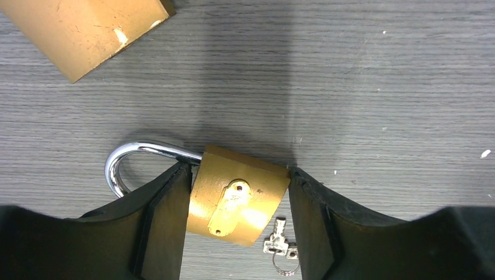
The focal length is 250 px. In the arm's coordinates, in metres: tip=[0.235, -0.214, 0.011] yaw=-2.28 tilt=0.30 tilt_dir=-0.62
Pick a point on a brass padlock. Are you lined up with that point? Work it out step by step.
Brass padlock: pixel (241, 184)
Going straight down, the gripper lands at: (242, 171)
Error right in the image: about 0.000 m
Error up in the image: about 0.006 m (measured parallel to the ground, though from here the point appears below the landing spot)
Image right, in the arm's axes = (cos(yaw), sin(yaw)) = (cos(-2.28), sin(-2.28)) = (-0.651, -0.759)
Image up, in the arm's axes = (-sin(yaw), cos(yaw)) = (0.759, -0.651)
Move = error right * image right + error up * image up = 0.000 * (-0.651, -0.759) + 0.006 * (0.759, -0.651) = (0.005, -0.004) m
Target = tip + move = (0.235, -0.214) + (0.005, -0.004) = (0.240, -0.218) m
Length of the move = sqrt(0.005^2 + (-0.004)^2) = 0.006 m
Lined up (within 0.02 m)? 0.006 < 0.02, so yes
